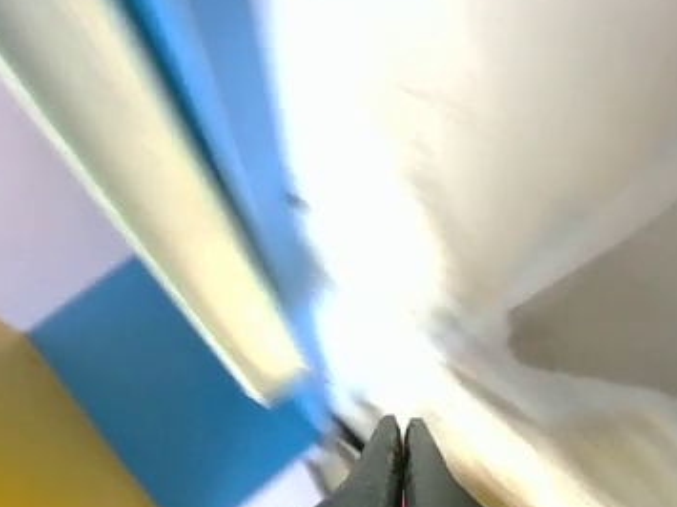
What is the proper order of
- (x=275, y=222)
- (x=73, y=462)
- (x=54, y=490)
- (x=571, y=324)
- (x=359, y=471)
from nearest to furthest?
1. (x=571, y=324)
2. (x=359, y=471)
3. (x=275, y=222)
4. (x=54, y=490)
5. (x=73, y=462)

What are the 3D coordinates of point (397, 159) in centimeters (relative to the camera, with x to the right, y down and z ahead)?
(0.8, -1.3, 10.4)

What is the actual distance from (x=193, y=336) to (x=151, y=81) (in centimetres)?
43.5

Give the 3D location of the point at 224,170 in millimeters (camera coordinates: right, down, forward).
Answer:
(-21, -15, 141)

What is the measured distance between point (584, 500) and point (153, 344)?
444mm

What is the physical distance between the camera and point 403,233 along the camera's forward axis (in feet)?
0.400

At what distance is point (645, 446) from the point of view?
92 millimetres

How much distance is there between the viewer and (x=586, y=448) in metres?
0.112

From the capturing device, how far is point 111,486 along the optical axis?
0.450 meters

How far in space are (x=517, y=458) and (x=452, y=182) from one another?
82 mm

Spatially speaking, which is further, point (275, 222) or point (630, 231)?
point (275, 222)

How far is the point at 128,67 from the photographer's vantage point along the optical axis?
11.8cm

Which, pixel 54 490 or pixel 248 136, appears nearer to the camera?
pixel 248 136

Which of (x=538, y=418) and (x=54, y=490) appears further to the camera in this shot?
(x=54, y=490)

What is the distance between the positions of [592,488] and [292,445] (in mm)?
425

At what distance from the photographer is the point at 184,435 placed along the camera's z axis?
0.522 meters

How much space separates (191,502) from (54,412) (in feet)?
0.374

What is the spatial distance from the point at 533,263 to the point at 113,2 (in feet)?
0.224

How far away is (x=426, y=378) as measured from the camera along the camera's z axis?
0.177 meters

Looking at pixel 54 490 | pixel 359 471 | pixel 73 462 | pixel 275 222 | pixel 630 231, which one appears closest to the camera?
pixel 630 231

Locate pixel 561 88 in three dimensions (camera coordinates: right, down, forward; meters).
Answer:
(0.019, -0.014, 0.062)

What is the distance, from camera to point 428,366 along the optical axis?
0.167m

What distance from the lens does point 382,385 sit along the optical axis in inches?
9.31
